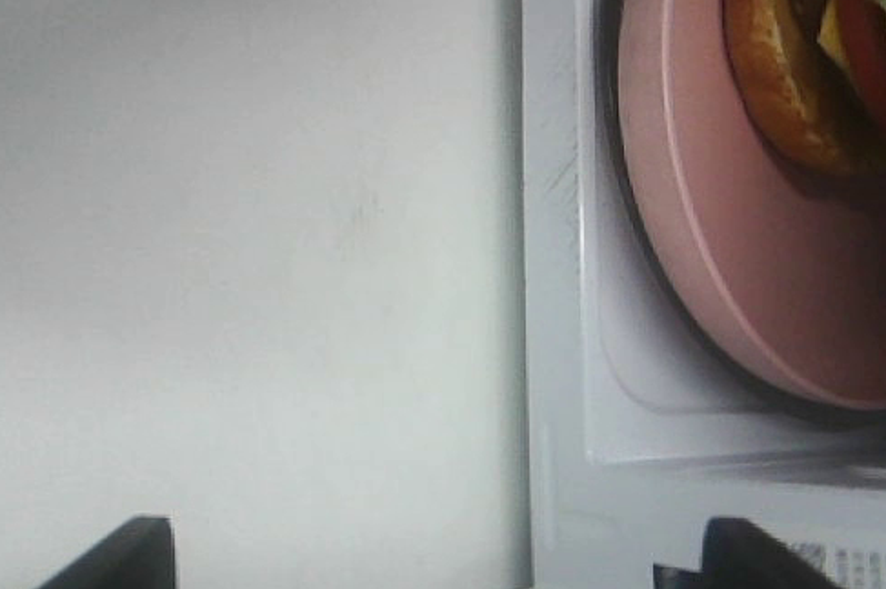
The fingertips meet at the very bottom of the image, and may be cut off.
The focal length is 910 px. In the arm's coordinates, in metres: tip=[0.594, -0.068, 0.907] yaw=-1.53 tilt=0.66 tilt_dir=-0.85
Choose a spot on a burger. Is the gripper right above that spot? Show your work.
Burger: at (879, 35)
Spot straight below the gripper: (140, 471)
Error right in the image ≈ 0.184 m
Error up in the image ≈ 0.127 m
Image right, in the arm's axes = (cos(yaw), sin(yaw)) = (cos(-1.53), sin(-1.53)) = (0.041, -0.999)
Image up, in the arm's axes = (-sin(yaw), cos(yaw)) = (0.999, 0.041)
Move = error right × image right + error up × image up = 0.184 × (0.041, -0.999) + 0.127 × (0.999, 0.041) = (0.134, -0.179) m
New position = tip + move = (0.594, -0.068) + (0.134, -0.179) = (0.728, -0.247) m
Length of the move = √(0.134² + (-0.179)²) = 0.224 m
Lined up (within 0.02 m)? 0.224 ≥ 0.02, so no
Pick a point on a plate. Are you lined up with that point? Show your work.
Plate: at (770, 251)
Spot straight below the gripper: (140, 471)
Error right in the image ≈ 0.203 m
Error up in the image ≈ 0.071 m
Image right, in the arm's axes = (cos(yaw), sin(yaw)) = (cos(-1.53), sin(-1.53)) = (0.041, -0.999)
Image up, in the arm's axes = (-sin(yaw), cos(yaw)) = (0.999, 0.041)
Move = error right × image right + error up × image up = 0.203 × (0.041, -0.999) + 0.071 × (0.999, 0.041) = (0.079, -0.200) m
New position = tip + move = (0.594, -0.068) + (0.079, -0.200) = (0.673, -0.268) m
Length of the move = √(0.079² + (-0.200)²) = 0.215 m
Lined up (within 0.02 m)? 0.215 ≥ 0.02, so no
